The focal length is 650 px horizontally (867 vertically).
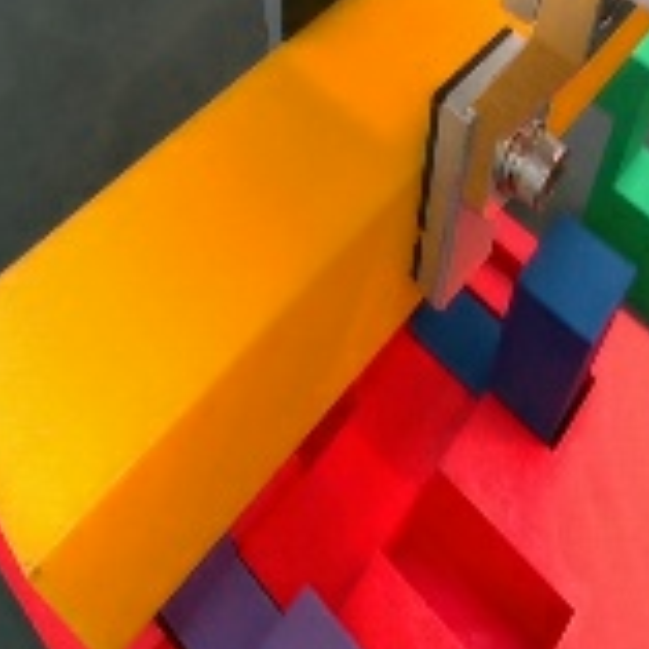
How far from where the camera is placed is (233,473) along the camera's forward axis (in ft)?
0.415

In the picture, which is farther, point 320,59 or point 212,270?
point 320,59

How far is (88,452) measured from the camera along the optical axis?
10.2 cm

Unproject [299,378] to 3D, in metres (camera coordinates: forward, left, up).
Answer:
(0.131, 0.005, -0.008)

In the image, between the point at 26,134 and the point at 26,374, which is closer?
the point at 26,374

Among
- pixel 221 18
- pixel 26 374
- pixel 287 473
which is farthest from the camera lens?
pixel 221 18

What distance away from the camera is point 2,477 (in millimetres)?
100

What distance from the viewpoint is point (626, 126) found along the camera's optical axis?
0.981 feet

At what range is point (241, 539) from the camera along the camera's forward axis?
24.7 cm

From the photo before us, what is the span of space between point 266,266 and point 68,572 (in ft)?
0.166

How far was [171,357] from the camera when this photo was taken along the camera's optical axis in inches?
4.32

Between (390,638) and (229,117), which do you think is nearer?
(229,117)

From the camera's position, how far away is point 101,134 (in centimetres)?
36.6

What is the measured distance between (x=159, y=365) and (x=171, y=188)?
3.1 cm

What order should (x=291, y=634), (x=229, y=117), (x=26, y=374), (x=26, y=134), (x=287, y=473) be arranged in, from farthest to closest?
(x=26, y=134)
(x=287, y=473)
(x=291, y=634)
(x=229, y=117)
(x=26, y=374)

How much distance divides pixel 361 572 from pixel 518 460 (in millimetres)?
69

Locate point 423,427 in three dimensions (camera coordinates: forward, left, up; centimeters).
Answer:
(26.9, -4.1, -3.2)

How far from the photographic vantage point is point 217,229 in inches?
4.83

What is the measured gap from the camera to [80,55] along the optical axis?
0.358 metres

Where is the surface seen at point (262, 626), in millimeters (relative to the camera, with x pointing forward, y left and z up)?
(236, 23, -83)

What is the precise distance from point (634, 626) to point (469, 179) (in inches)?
6.36

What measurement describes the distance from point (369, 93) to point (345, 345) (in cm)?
4.2

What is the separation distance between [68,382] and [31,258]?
0.94 inches
